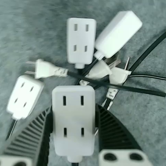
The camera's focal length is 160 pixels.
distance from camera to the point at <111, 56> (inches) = 7.1
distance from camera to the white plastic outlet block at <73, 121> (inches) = 4.6
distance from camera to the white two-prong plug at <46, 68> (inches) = 7.4
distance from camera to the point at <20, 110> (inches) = 7.7
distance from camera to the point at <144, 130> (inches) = 8.0
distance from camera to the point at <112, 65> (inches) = 7.2
